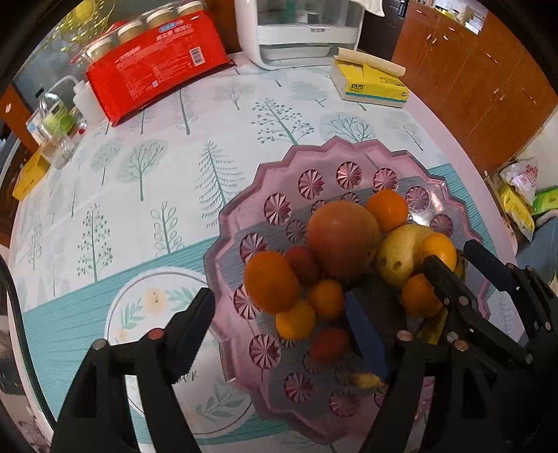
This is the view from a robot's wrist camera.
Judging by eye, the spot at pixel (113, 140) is 298 mm from the camera.
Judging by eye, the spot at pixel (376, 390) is 140 mm from the camera.
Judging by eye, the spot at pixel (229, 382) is 118 mm from the camera.
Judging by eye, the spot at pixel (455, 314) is 83 mm from the camera.
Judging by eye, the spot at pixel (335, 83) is 332 mm from the camera.
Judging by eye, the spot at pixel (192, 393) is 170 mm from the camera.
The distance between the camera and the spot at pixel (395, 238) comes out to 172 mm.
